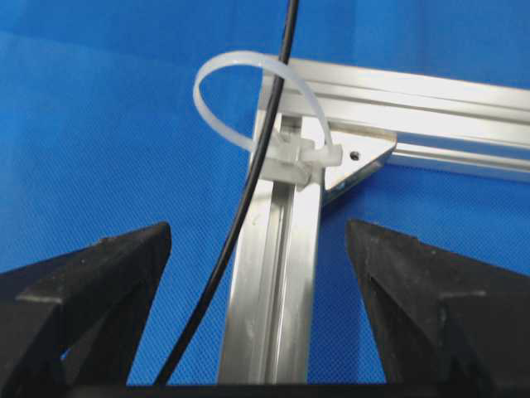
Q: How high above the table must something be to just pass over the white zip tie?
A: 3.4 in
